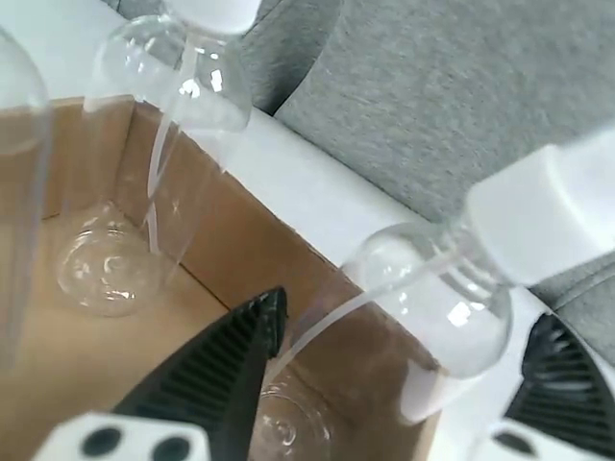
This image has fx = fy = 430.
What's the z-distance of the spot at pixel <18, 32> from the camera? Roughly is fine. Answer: about 244 mm
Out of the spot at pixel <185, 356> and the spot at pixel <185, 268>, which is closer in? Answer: the spot at pixel <185, 356>
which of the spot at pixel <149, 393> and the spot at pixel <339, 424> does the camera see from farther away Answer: the spot at pixel <339, 424>
